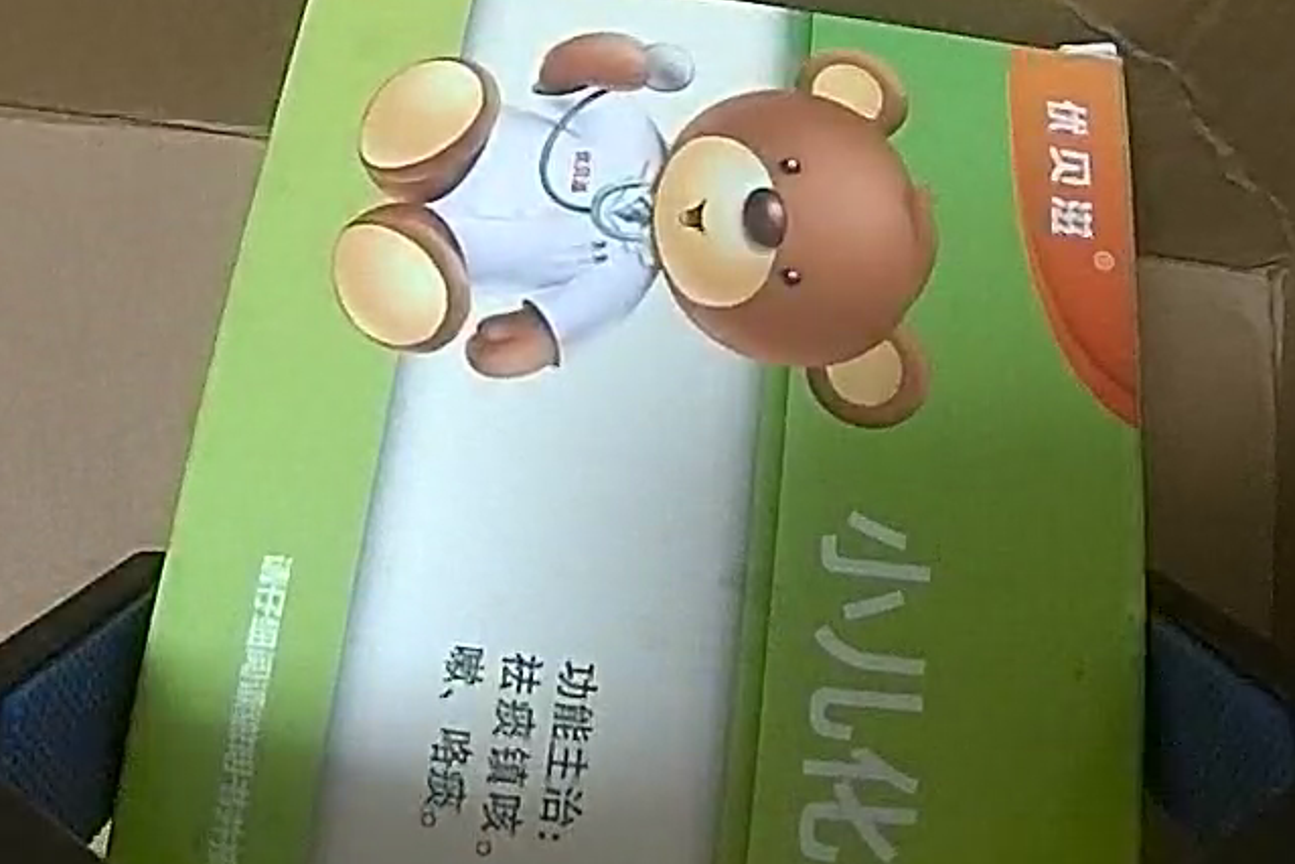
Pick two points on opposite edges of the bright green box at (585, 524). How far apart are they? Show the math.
Actual size ≈ 8.0 cm
Opposite edges: (184, 478), (1141, 588)
Size in pixels = √((1141 - 184)² + (588 - 478)²) = 963 px
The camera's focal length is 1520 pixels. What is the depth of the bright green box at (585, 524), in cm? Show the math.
Distance from the camera = focal length · actual size / size in pixels = 1520 · 8.0 / 963 = 12.6 cm
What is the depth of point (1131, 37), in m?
0.151
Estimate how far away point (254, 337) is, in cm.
12.6
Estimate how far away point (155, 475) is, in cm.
18.5
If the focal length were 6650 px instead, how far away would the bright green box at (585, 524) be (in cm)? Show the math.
Distance from the camera = focal length · actual size / size in pixels = 6650 · 8.0 / 963 = 55.2 cm
